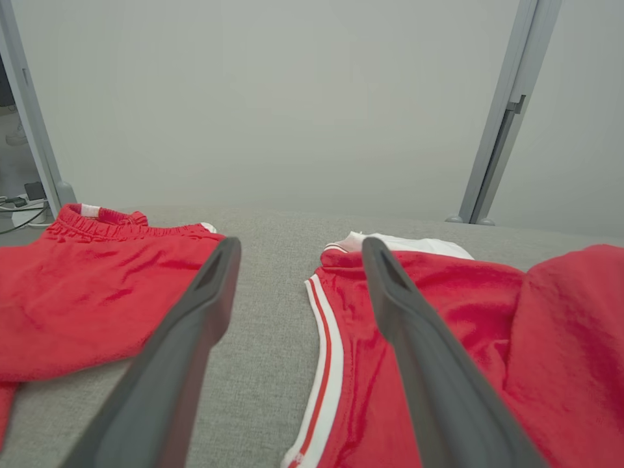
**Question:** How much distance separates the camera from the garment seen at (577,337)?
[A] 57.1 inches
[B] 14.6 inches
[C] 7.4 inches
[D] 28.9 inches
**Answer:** [C]

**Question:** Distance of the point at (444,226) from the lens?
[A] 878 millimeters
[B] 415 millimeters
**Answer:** [B]

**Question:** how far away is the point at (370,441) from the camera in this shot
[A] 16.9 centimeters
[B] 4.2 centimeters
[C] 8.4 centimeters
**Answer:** [A]

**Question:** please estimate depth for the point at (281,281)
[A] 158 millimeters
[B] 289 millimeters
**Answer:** [B]

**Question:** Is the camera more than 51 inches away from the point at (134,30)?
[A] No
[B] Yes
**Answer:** [A]

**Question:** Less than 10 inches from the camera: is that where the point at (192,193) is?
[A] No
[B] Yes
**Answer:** [A]

